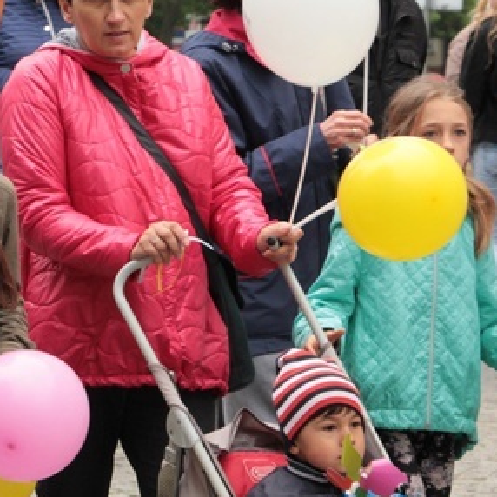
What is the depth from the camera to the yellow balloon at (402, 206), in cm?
440.2
